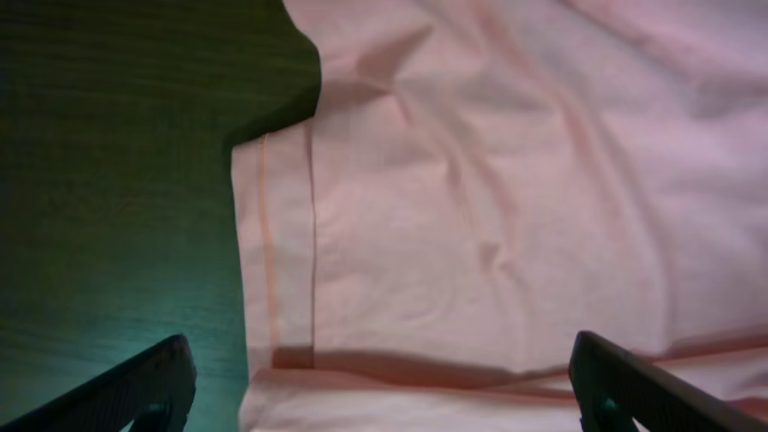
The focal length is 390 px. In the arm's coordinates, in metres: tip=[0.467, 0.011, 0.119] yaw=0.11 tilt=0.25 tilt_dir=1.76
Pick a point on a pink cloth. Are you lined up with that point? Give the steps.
Pink cloth: at (510, 199)
Going straight down, the gripper lands at: (388, 229)
Error right in the picture ≈ 0.067 m
Error up in the picture ≈ 0.018 m
Picture right, in the arm's axes = (cos(yaw), sin(yaw)) = (cos(0.11), sin(0.11)) = (0.994, 0.110)
Picture up, in the arm's axes = (-sin(yaw), cos(yaw)) = (-0.110, 0.994)
Move = error right × picture right + error up × picture up = 0.067 × (0.994, 0.110) + 0.018 × (-0.110, 0.994) = (0.065, 0.025) m
New position = tip + move = (0.467, 0.011) + (0.065, 0.025) = (0.532, 0.036) m
Length of the move = √(0.065² + 0.025²) = 0.070 m
Lined up (within 0.02 m)? 0.070 ≥ 0.02, so no
